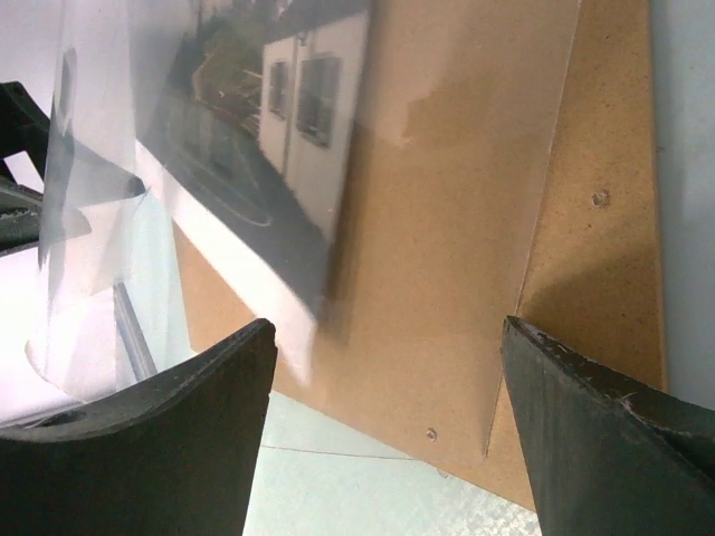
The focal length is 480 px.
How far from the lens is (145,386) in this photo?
9.5cm

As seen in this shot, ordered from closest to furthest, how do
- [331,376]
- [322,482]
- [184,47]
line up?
1. [331,376]
2. [322,482]
3. [184,47]

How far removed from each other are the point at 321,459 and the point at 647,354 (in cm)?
20.6

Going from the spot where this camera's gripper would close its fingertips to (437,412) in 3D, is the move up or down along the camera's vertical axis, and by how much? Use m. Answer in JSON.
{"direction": "down", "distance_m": 0.038}

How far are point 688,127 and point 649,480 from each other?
0.262 ft

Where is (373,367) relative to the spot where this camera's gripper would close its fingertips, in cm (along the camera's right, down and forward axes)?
(-0.2, 2.7, 6.5)

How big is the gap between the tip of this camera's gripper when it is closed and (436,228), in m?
0.04

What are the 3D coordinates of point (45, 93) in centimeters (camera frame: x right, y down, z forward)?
(-35.1, -19.7, 56.4)

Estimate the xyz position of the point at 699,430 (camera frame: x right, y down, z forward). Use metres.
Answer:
(0.044, 0.021, 0.058)

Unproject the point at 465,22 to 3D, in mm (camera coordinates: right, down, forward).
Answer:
(33, -76, 146)

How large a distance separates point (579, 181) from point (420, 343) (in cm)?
8.9

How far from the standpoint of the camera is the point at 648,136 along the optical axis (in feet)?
0.35

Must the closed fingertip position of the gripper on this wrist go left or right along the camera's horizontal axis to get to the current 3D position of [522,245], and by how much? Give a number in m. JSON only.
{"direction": "right", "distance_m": 0.040}

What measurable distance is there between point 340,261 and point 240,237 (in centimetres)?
10.9

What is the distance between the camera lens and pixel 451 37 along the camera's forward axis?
15.1 cm

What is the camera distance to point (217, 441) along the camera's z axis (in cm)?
9.9

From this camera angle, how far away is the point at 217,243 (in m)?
0.34

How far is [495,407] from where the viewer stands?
0.526 ft

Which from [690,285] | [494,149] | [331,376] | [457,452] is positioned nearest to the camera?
[690,285]

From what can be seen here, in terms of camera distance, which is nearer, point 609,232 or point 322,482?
point 609,232

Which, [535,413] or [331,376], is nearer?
[535,413]

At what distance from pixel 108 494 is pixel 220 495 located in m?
0.04

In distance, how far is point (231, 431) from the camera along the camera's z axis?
108 millimetres

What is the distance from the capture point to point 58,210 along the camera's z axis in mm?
322

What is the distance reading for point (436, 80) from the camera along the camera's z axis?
0.16m

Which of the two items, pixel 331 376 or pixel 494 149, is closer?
pixel 494 149

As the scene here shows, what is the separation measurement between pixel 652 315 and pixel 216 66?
0.28 meters
